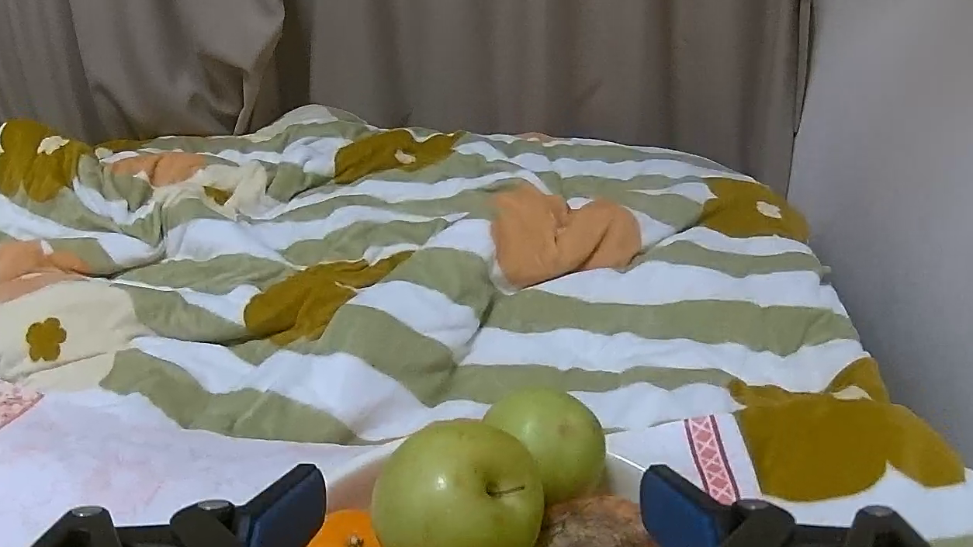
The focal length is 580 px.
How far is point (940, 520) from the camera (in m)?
0.322
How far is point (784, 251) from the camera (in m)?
0.763
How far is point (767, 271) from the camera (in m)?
0.723
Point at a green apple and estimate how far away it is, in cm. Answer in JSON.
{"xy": [460, 494], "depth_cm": 16.5}
